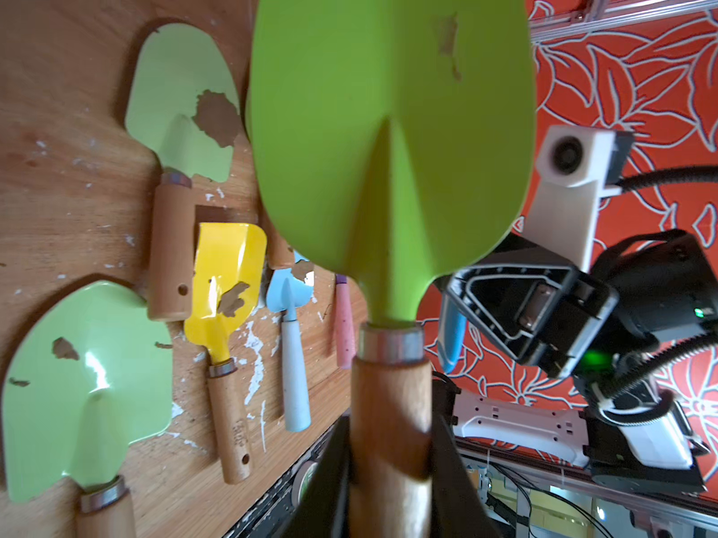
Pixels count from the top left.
**Question:** Quick sanity check: the bright green hand trowel at <393, 116> more than 11 centimetres out from the camera? Yes or no?
**Answer:** No.

**Question:** How far into the scene is point <167, 75>, counting from the camera? (in centimeters) No need to be exact. Just the number.
**Answer:** 21

**Question:** Give me the difference in range between point <215, 77> and point <457, 292>, the first being farther. (in centimeters) No need to be exact. Just the number.
**Answer:** 6

**Question:** how far away is point <422, 202> from the camera in this shot
(in centimeters) No need to be exact. Just the number.
**Answer:** 8

**Question:** Camera-to-point <393, 350> range? (in centimeters) No need to be exact. Just the number.
**Answer:** 7

**Question:** Given point <682, 275> and point <322, 161>, return the one farther from the camera.
**Answer:** point <682, 275>

**Question:** Judging from the image, how far is point <457, 292> from the bright green hand trowel at <393, 116>? (in centimeters) No need to be exact. Just the number.
**Answer:** 13

